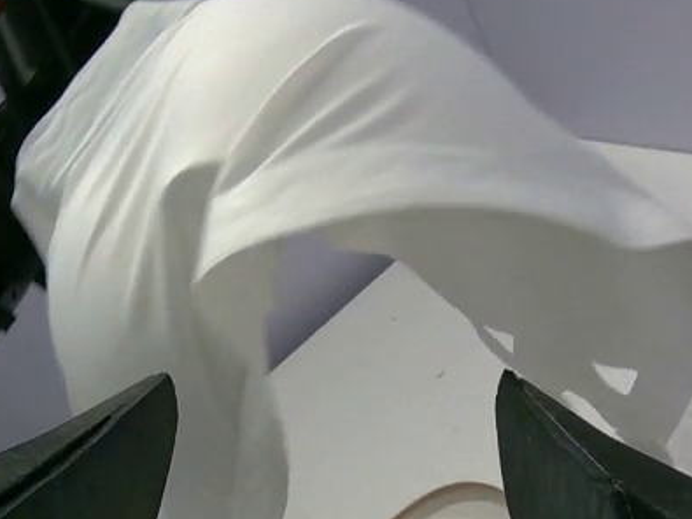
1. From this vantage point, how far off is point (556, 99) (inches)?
I'd estimate 36.2 inches.
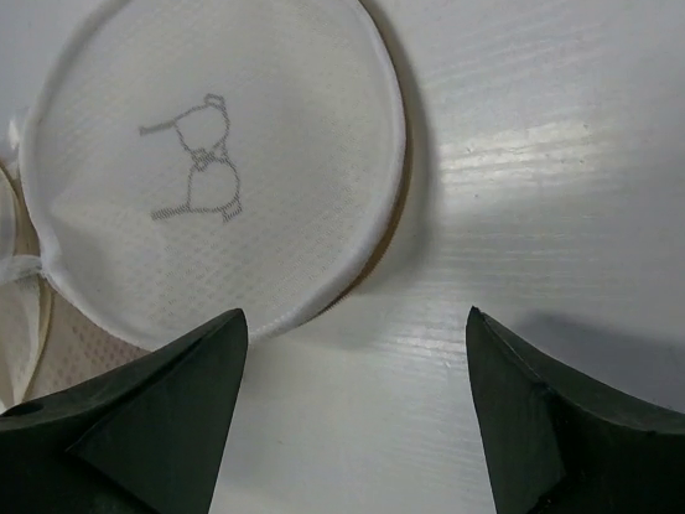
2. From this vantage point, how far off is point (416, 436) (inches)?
I'd estimate 7.5 inches.
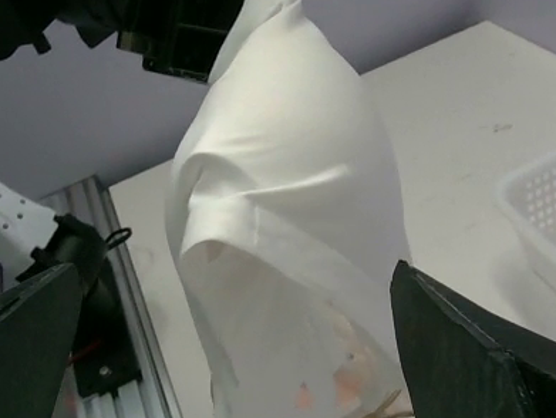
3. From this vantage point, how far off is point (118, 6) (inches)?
I'd estimate 11.5 inches.
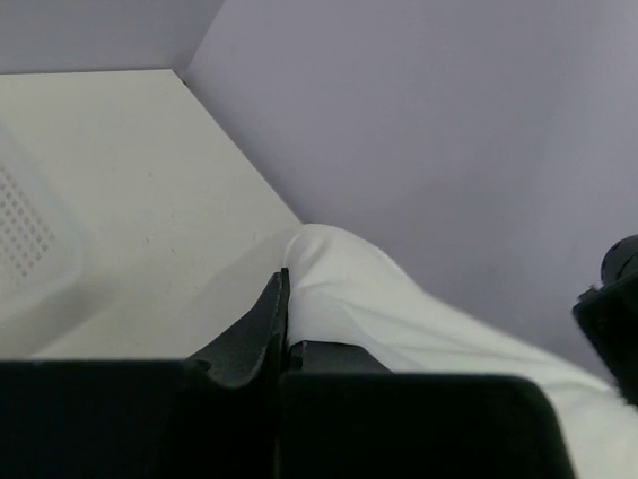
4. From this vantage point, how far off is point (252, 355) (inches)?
I'd estimate 3.2 inches.
